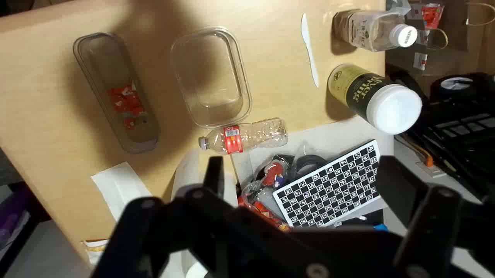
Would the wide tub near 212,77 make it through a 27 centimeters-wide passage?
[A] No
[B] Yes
[B]
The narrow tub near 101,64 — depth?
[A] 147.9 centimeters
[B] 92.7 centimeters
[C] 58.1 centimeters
[C]
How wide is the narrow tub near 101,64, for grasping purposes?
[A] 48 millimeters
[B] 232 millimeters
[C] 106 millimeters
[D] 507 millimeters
[C]
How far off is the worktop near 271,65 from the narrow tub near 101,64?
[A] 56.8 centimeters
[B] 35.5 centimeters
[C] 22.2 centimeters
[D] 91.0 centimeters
[B]
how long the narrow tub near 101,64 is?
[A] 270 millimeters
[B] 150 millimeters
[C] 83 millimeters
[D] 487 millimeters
[A]
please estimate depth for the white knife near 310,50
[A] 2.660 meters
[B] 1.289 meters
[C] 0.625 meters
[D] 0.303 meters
[C]
